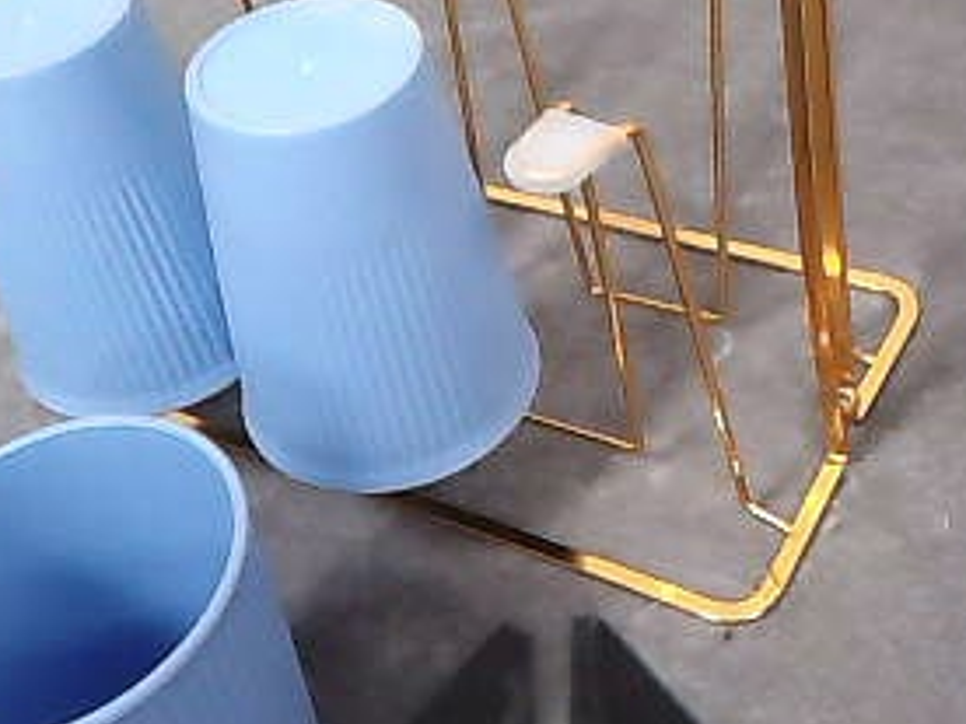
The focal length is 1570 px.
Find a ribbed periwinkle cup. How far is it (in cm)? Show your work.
Position in the image: (386, 348)
Endpoints: (220, 266), (488, 217)
Apparent size = √((488 - 220)² + (266 - 217)²) = 272 px
True size ≈ 6.6 cm
Depth = focal length · true size / apparent size = 1570 · 6.6 / 272 = 38.1 cm
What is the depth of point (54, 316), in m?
0.421
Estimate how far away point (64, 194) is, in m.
0.398
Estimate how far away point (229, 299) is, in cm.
38.4
